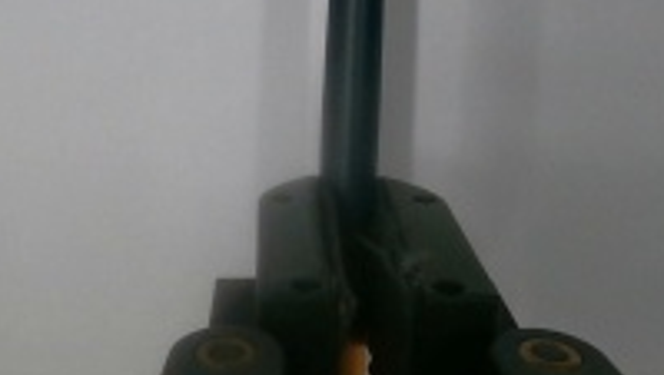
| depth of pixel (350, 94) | 9.9 cm |
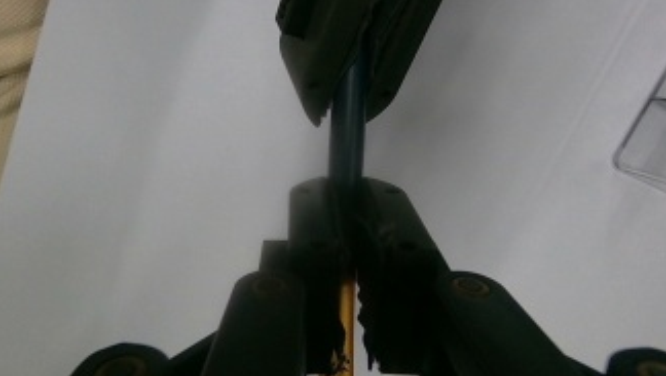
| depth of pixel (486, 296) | 7.0 cm |
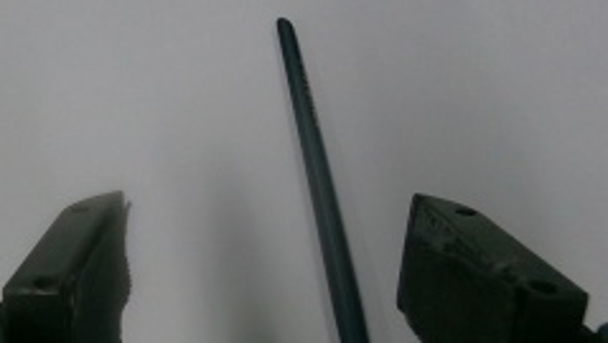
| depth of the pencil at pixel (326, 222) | 16.5 cm |
